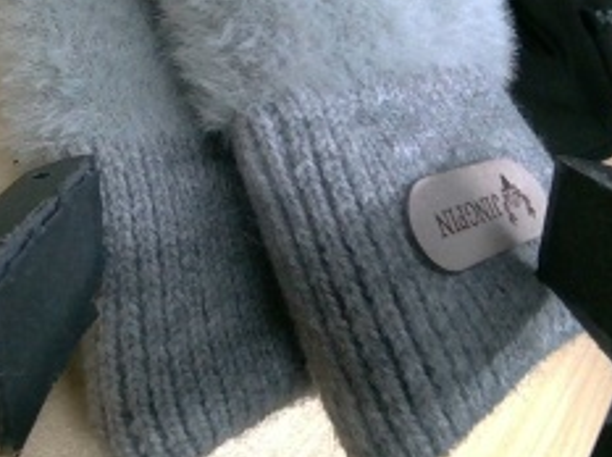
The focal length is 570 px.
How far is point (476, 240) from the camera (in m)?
0.105
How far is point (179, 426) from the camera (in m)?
0.106
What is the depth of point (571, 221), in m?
0.089
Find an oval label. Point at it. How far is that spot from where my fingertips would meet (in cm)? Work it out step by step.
Where the fingertips would meet: at (322, 190), depth: about 11.4 cm
Oval label: at (479, 214), depth: about 10.9 cm
Ahead = object depth - fingertip depth = 10.9 - 11.4 = -0.5 cm
Right of the fingertips: about 3.0 cm
Down from the fingertips: about 0.4 cm
Distance = sqrt(ahead^2 + right^2 + down^2) = sqrt((-0.5)^2 + 3.0^2 + 0.4^2) = 3.1 cm
